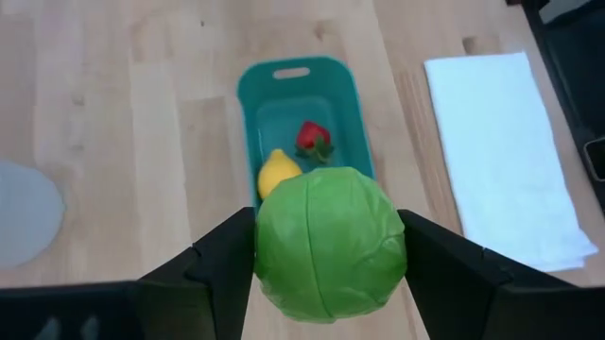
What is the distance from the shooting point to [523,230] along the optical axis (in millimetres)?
304

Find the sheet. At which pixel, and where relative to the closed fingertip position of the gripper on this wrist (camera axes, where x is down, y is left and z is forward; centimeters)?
(502, 155), offset (-3.8, -19.9, 21.2)

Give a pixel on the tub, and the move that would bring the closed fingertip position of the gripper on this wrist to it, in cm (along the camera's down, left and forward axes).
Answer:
[298,120], offset (-7.4, 1.7, 20.8)

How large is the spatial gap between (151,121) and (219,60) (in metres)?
0.097

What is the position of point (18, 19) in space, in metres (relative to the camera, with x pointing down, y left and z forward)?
(-0.166, 0.310, 0.329)

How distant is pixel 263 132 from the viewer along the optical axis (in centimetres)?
31.5

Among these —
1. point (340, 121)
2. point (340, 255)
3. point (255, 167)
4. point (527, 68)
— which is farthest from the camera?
point (527, 68)

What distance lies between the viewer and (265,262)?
0.097m

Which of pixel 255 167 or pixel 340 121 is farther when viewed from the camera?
pixel 340 121

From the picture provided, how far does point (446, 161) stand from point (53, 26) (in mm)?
447

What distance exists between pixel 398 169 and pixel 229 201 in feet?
0.571

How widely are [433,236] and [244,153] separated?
0.249 m

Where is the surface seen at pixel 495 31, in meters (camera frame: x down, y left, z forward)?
(-0.171, -0.230, 0.365)

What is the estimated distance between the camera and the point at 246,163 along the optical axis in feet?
1.008

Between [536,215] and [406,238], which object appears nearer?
[406,238]

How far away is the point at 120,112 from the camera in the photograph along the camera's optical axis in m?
0.312

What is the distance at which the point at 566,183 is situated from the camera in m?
0.323

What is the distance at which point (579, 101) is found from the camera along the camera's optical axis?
13.57 inches

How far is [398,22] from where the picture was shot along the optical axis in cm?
35.9

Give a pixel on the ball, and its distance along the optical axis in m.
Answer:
[330, 243], 0.093 m
